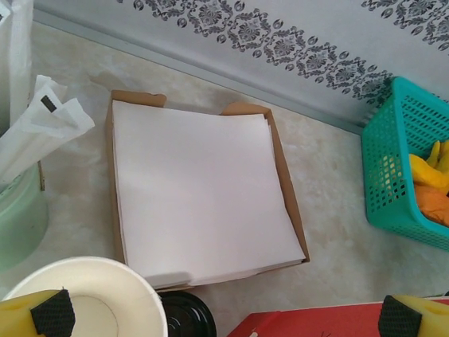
Next target the black lid @ (191,324): what gripper-frame move gets the fingertips there in millimetres? Leave out the unit. Count right and up and forward as positive.
Answer: [-34, -179, +151]
Next target the box @ (138,99): what gripper-frame move gets the fingertips there in millimetres? Leave out the unit. Use signs: + is right and up and forward.
Answer: [-100, +13, +293]
